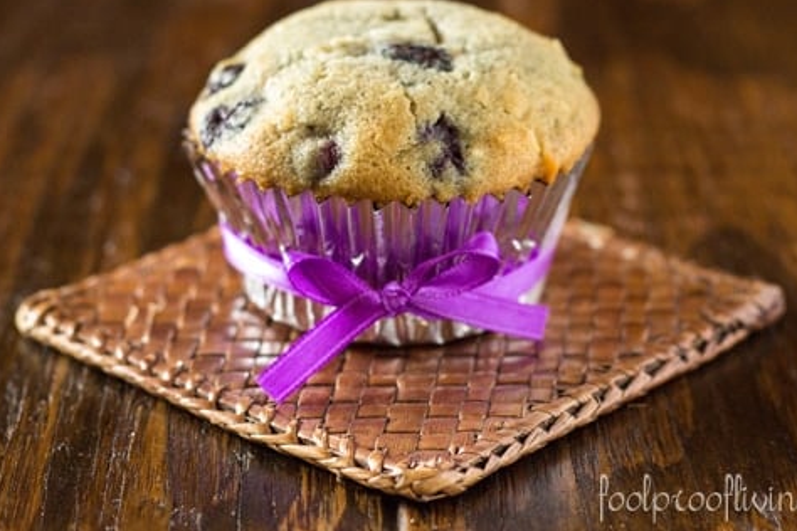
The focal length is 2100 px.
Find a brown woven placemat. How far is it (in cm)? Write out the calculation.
Location: (407, 390)
Edge pixels: (24, 330), (777, 316)
Size in the image = sqrt((777 - 24)^2 + (330 - 316)^2) = 753 px
True size: about 14.1 cm
Distance from the camera = focal length * true size / size in the image = 2100 * 14.1 / 753 = 39.3 cm
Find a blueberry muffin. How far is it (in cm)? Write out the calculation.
Location: (394, 103)
Edge pixels: (192, 106), (596, 103)
Size in the image = sqrt((596 - 192)^2 + (106 - 103)^2) = 404 px
True size: about 7.4 cm
Distance from the camera = focal length * true size / size in the image = 2100 * 7.4 / 404 = 38.5 cm
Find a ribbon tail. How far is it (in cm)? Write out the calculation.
Location: (488, 313)
Edge pixels: (412, 299), (547, 321)
Size in the image = sqrt((547 - 412)^2 + (321 - 299)^2) = 137 px
True size: about 2.5 cm
Distance from the camera = focal length * true size / size in the image = 2100 * 2.5 / 137 = 38.3 cm
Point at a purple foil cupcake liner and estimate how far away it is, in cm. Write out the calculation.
Location: (382, 239)
Edge pixels: (221, 219), (554, 242)
Size in the image = sqrt((554 - 221)^2 + (242 - 219)^2) = 334 px
True size: about 6.2 cm
Distance from the camera = focal length * true size / size in the image = 2100 * 6.2 / 334 = 39.0 cm
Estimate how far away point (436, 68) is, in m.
0.39
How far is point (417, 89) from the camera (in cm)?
38.3
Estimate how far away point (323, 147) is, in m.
0.38
